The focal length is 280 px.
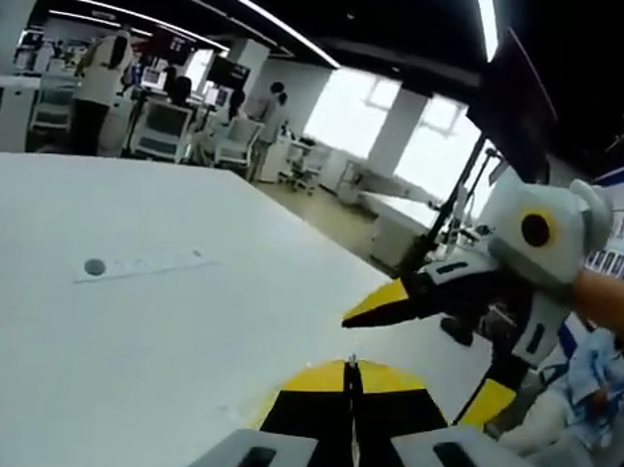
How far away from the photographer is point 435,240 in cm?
95.2

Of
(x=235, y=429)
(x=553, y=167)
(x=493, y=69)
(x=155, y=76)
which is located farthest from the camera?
(x=553, y=167)

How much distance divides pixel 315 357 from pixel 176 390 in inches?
8.52

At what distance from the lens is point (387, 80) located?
4.732m

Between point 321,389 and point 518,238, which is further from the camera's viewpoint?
point 518,238

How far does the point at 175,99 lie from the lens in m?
1.999

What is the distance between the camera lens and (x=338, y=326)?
49.8cm

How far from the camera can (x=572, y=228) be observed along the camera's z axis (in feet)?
0.369

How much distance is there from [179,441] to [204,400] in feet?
0.215

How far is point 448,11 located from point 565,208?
3492 millimetres

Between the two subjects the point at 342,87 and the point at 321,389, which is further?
the point at 342,87

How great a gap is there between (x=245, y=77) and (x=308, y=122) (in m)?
2.562

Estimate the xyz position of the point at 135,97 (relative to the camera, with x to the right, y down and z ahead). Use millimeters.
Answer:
(-2117, -1540, 2507)

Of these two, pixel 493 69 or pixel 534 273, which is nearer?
pixel 534 273

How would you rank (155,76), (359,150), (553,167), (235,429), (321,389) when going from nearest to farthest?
(321,389)
(235,429)
(155,76)
(553,167)
(359,150)

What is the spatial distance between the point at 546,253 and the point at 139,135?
107.45 inches

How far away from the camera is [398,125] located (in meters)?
4.701

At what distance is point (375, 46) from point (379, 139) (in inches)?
68.95

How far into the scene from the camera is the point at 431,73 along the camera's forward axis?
3.680 meters

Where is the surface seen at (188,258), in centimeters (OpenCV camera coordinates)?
(-23.6, 4.7, 49.7)

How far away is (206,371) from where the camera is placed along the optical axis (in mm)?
300

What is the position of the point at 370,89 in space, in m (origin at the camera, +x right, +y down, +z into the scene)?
(1.071, -2.853, 4.921)

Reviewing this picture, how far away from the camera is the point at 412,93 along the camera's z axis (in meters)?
4.498
